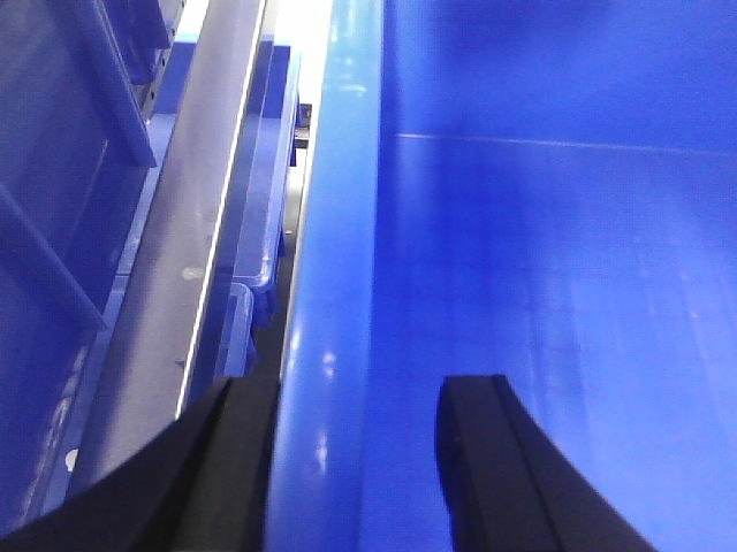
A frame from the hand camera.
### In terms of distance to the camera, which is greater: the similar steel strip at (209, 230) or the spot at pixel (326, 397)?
The similar steel strip at (209, 230).

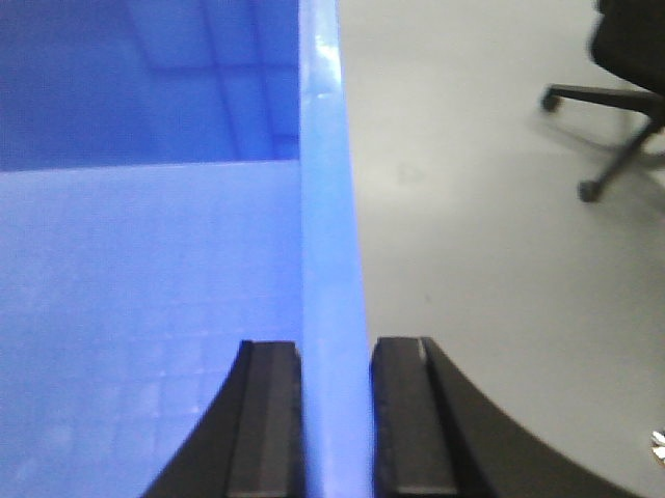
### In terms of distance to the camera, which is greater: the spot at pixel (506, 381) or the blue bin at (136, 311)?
The spot at pixel (506, 381).

